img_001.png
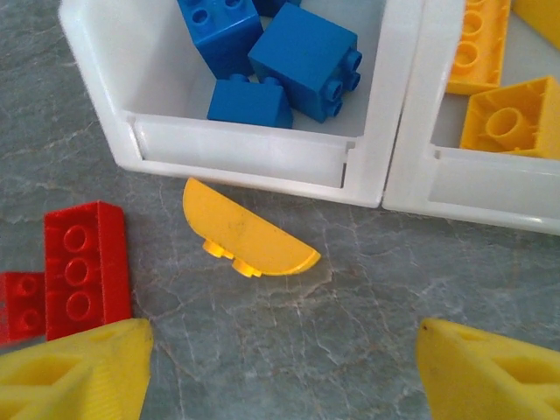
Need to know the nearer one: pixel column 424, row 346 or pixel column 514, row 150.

Should be pixel column 424, row 346.

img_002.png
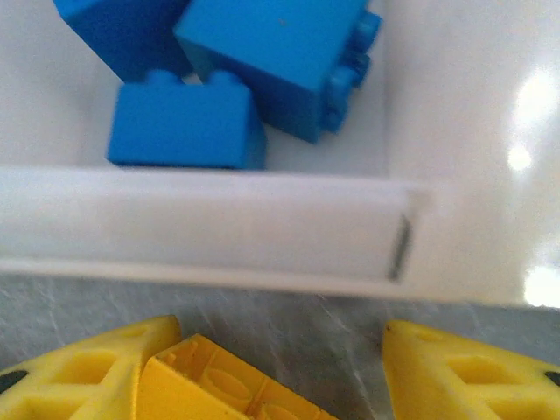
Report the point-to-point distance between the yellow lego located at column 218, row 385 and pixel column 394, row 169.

71 mm or so.

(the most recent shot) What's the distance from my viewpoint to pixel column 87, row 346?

Pixel column 87, row 346 sits about 73 mm away.

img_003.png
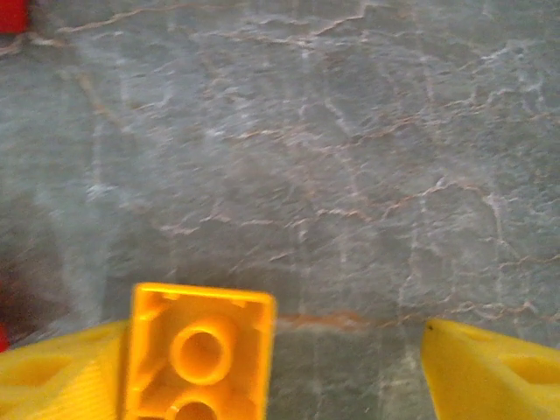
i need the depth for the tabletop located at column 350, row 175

Depth: 102 mm.

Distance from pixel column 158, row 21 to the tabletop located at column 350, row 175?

About 75 mm, straight-line.

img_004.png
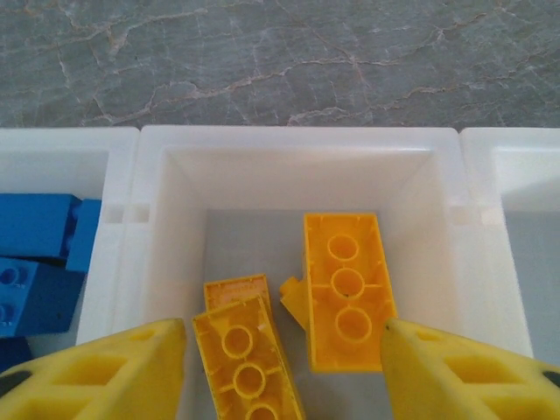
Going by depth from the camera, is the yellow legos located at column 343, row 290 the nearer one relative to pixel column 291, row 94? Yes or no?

yes

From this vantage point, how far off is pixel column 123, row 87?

Pixel column 123, row 87 sits about 229 mm away.

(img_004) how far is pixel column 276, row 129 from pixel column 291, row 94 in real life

About 109 mm apart.

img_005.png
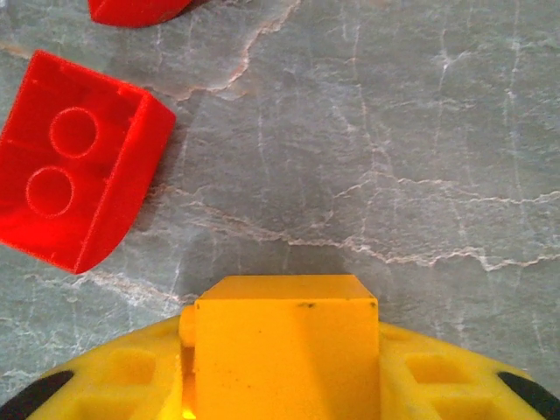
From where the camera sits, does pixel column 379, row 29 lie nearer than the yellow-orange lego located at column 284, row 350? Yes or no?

no

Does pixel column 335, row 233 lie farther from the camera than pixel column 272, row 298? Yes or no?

yes

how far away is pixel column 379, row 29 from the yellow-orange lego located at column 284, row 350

approx 94 mm

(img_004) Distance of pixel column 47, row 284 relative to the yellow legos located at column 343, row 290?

Around 136 mm, point to point.

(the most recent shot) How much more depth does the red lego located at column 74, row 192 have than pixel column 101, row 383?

by 22 mm

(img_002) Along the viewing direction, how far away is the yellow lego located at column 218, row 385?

That's 71 mm.

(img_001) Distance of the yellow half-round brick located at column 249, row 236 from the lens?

Its depth is about 139 mm.

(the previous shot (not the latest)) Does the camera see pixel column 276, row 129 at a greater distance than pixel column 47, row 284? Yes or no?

no

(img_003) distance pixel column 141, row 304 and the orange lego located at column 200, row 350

They're about 18 mm apart.

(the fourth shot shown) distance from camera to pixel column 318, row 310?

I'd say 130 mm.

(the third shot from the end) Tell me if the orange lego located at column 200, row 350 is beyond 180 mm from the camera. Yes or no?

no

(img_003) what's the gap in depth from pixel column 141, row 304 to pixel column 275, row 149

About 23 mm further away.

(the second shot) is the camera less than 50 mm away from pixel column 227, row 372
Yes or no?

no

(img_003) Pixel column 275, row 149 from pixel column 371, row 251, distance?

roughly 42 mm

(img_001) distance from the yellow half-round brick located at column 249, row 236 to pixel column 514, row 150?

Roughly 115 mm in a straight line.

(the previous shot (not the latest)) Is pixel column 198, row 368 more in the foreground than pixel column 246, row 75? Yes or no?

yes

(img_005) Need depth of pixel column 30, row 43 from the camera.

Somewhere near 109 mm.

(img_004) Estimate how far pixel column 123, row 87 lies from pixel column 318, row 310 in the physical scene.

Best guess: 196 mm.

